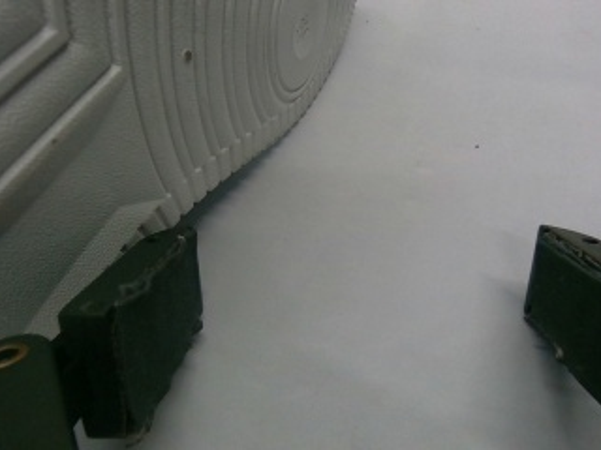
Input: does the point at column 549, row 104 sit further than 9 cm away from the lens
Yes or no?
Output: yes
Input: Checking: how far is the point at column 126, row 179 from my camera right now?
Output: 8.5 cm
Input: Let me know whether the point at column 290, row 304 is farther from the camera than 20 cm. Yes or no?
Output: no
Input: For this image, determine the depth of the point at column 526, row 426.
Output: 8.6 cm
Input: Estimate the real-world distance between the point at column 46, row 263 and the point at column 429, row 404.
Output: 8.3 cm
Input: In this photo, does the point at column 400, row 400 lie less than 4.3 cm from the point the shot was taken from? Yes or no?
Output: no
Input: What's the as-the-crow-flies distance from the point at column 290, row 304 to the point at column 549, row 104?
Output: 12.3 cm
Input: depth from camera for the point at column 46, row 263
Output: 7.7 cm
